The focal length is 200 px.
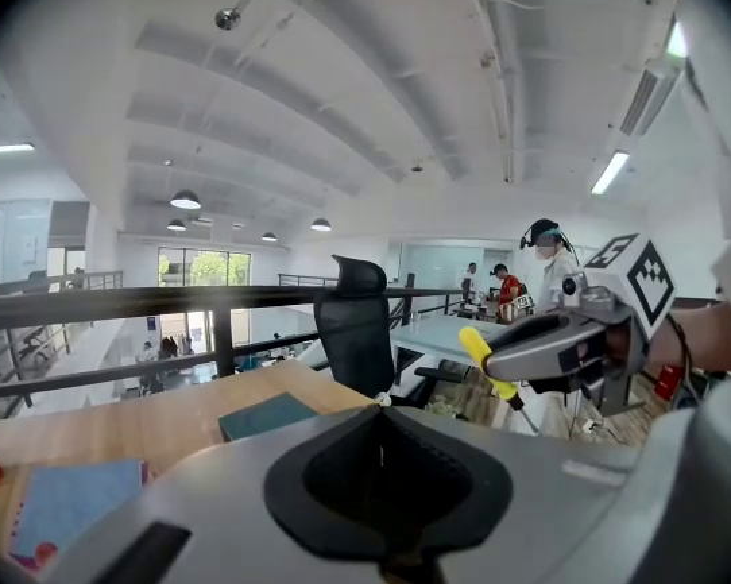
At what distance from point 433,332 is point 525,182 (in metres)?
4.319

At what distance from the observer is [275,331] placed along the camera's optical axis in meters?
5.238

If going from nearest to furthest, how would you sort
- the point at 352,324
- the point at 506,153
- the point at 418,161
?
the point at 352,324 → the point at 506,153 → the point at 418,161

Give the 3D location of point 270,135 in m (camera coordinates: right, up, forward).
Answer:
(-1.906, 3.150, 3.374)

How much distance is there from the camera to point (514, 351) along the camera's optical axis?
14.0 cm

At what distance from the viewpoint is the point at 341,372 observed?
709 millimetres

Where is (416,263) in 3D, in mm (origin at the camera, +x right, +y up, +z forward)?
(1400, 797, 5552)

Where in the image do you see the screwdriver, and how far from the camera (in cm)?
(478, 347), 15.9 cm

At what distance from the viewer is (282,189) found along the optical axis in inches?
204.11

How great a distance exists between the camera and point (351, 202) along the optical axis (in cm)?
573.7

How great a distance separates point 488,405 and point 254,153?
18.382 ft

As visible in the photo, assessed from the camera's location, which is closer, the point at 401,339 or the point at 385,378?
the point at 385,378

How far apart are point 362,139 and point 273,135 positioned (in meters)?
1.777

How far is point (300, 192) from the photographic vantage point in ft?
18.190

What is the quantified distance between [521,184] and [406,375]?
4.453 metres

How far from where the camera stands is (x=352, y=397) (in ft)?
1.695

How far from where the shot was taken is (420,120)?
2.623 m

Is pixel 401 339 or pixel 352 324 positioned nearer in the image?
pixel 352 324
